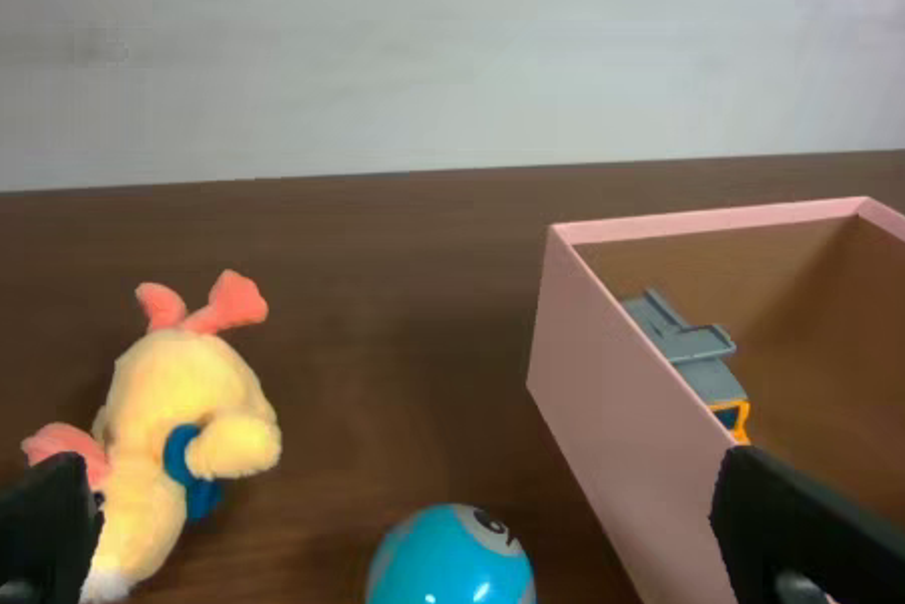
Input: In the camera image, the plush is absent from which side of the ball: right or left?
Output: right
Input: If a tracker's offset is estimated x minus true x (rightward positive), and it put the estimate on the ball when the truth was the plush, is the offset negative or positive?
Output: positive
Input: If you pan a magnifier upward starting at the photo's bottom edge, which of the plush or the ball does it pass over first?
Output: the ball
